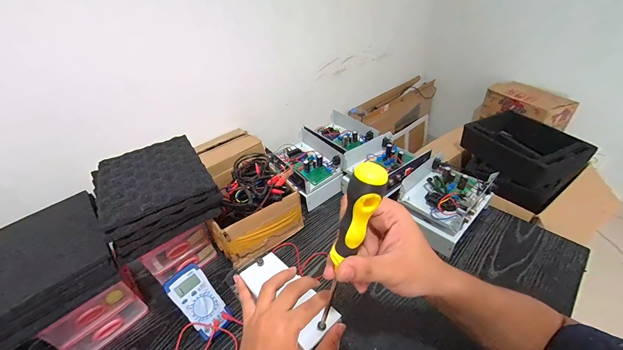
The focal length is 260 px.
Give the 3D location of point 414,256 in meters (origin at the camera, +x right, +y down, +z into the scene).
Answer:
(0.098, 0.077, 0.249)

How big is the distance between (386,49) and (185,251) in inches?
64.13

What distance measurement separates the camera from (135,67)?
1.17 m

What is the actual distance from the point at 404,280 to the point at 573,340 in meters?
0.25

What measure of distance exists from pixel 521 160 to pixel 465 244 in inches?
12.23

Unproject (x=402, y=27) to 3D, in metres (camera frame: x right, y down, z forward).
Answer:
(0.513, -0.830, 1.482)

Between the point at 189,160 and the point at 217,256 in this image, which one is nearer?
the point at 189,160

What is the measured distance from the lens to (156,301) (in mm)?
585

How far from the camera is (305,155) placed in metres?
0.81

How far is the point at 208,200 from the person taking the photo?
53.7 cm

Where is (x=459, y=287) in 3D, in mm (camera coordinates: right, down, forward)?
(154, 117, 275)

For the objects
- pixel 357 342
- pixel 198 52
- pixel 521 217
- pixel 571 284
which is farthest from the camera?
pixel 198 52

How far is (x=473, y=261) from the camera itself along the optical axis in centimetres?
59.6

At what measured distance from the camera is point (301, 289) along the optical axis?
339 mm

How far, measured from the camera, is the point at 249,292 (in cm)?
36.6

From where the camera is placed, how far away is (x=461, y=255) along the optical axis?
1.999 feet

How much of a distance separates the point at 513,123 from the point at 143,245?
3.523 feet

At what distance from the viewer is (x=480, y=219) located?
0.68 meters

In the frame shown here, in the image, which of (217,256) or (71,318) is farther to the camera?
(217,256)

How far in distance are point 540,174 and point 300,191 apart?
26.17 inches

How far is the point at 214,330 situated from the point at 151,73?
116.7 cm

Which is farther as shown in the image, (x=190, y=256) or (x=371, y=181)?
(x=190, y=256)

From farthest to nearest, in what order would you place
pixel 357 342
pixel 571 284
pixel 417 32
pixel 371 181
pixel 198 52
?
pixel 417 32 > pixel 198 52 > pixel 571 284 > pixel 357 342 > pixel 371 181
